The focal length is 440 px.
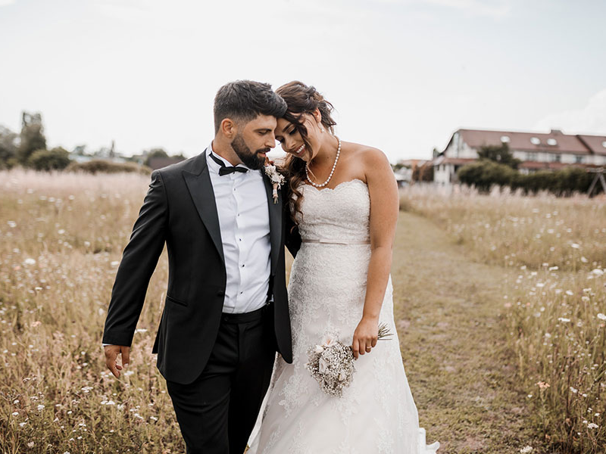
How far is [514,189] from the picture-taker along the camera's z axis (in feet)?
90.9

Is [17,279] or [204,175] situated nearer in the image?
[204,175]

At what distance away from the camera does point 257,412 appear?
253 cm

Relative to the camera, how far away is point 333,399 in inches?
101

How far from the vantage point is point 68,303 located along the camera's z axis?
4.89 meters

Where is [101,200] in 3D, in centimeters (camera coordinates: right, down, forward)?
(-477, -64, 1035)

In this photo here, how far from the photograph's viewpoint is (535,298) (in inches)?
219

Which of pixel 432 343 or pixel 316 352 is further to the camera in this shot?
pixel 432 343

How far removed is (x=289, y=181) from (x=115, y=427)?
2130mm

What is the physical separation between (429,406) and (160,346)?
110 inches

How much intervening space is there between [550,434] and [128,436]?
321cm

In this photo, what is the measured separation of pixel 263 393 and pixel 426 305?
4.74 metres

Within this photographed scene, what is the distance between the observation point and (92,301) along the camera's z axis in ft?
16.5

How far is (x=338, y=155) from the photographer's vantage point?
276cm

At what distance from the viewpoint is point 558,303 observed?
5.33 m

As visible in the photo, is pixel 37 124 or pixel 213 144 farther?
pixel 37 124

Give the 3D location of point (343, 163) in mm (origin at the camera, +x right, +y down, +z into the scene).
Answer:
(253, -399, 2712)

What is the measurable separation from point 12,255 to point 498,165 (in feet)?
99.6

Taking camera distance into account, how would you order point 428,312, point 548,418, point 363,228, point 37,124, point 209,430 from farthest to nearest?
1. point 37,124
2. point 428,312
3. point 548,418
4. point 363,228
5. point 209,430

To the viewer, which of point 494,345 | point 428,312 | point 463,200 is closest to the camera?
point 494,345

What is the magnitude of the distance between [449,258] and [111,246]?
7.14 meters

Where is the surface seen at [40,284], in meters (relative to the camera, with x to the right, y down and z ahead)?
(-3.28, 0.72, 5.48)

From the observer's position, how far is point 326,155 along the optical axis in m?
2.76
